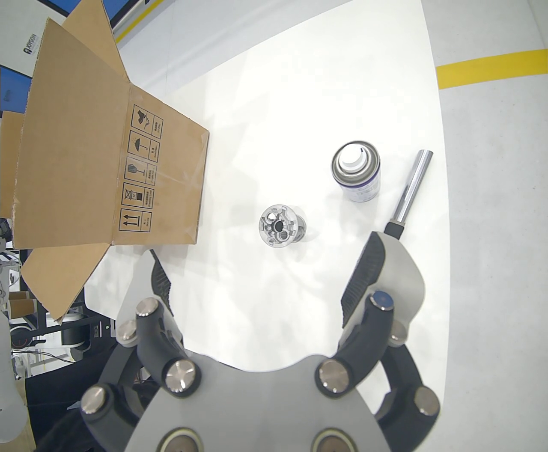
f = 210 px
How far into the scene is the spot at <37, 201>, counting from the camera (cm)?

19.6 centimetres

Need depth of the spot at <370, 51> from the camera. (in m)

0.268 metres

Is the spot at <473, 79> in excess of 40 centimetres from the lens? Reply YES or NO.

YES

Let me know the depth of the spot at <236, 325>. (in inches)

14.7 inches

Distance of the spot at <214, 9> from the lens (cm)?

135.9 centimetres

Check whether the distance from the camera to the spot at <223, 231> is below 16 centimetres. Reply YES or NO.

NO

